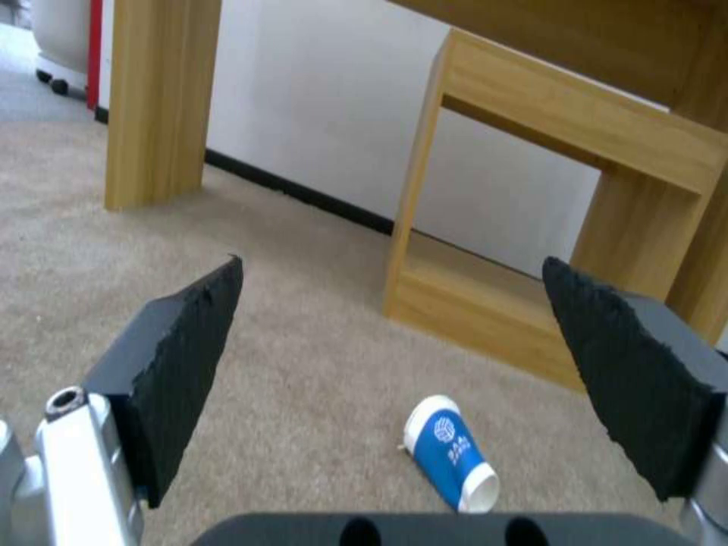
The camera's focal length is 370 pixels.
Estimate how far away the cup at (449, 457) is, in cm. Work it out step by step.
Physical span ~ 7.6 cm
Opposite edges: (425, 472), (475, 443)
Apparent span = sqrt((475 - 425)**2 + (472 - 443)**2) = 58 px
Distance from the camera = focal length * physical span / apparent span = 370 * 7.6 / 58 = 48.5 cm
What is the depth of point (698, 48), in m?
0.98
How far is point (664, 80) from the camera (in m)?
1.04
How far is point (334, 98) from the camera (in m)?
1.45
